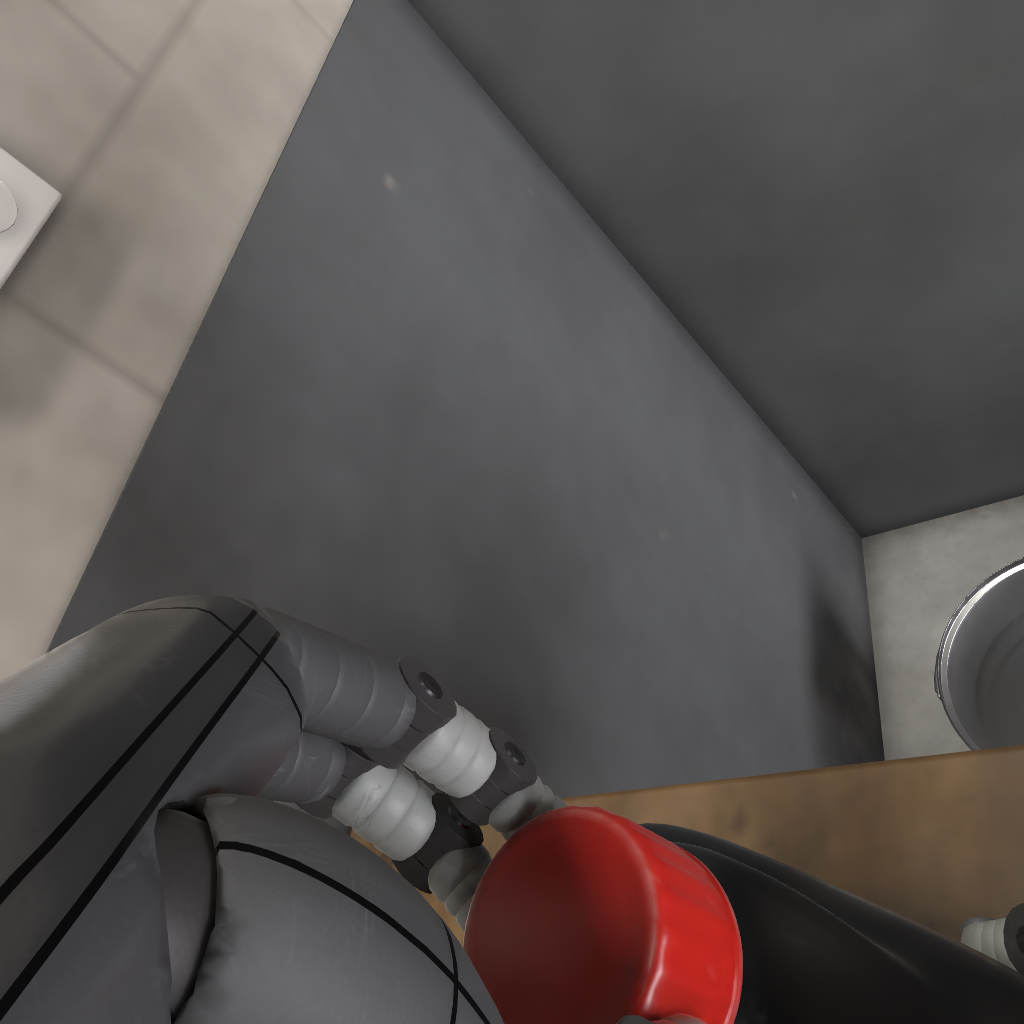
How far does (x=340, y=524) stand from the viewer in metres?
0.593

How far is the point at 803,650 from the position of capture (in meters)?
1.140

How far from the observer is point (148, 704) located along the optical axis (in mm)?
81

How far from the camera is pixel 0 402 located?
0.446 meters

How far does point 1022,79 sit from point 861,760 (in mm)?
816

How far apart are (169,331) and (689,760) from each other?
0.599 m

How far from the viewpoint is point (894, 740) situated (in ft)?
4.129

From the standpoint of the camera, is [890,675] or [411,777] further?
[890,675]

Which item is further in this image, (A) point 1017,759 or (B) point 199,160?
(B) point 199,160

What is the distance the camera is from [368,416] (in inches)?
25.35

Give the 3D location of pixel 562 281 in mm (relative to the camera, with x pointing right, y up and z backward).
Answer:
(53, 240, -926)

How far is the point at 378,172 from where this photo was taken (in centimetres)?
73.6

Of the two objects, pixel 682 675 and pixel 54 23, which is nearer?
pixel 54 23

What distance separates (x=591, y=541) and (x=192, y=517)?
409 millimetres

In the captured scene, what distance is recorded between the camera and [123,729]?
76 millimetres

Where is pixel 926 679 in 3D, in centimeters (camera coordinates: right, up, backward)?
(59.3, -24.0, -127.3)

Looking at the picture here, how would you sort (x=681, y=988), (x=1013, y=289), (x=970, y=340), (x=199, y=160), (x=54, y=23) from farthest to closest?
(x=970, y=340) > (x=1013, y=289) > (x=199, y=160) > (x=54, y=23) > (x=681, y=988)

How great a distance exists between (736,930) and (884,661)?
131.0cm

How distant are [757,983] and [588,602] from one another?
655 mm

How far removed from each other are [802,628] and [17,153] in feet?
3.266

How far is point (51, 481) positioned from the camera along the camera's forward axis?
45.5 cm

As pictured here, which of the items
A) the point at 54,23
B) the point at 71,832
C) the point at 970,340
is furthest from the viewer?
the point at 970,340

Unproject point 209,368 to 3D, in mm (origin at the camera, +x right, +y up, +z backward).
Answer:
(-186, 88, -547)
